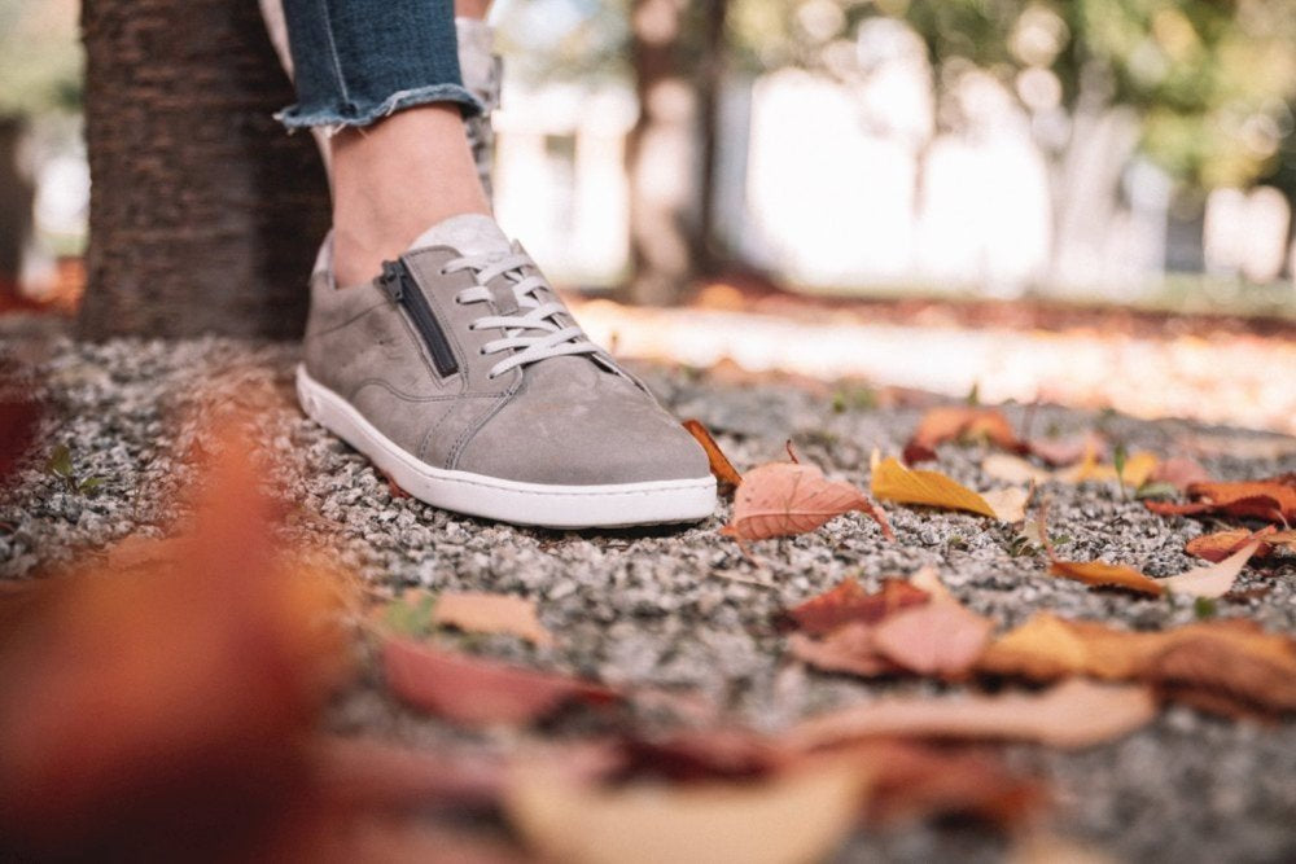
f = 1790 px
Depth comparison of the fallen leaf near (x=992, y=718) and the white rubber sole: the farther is the white rubber sole.
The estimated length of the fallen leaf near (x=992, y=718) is 13.0 cm.
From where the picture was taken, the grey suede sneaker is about 87.6 cm away.
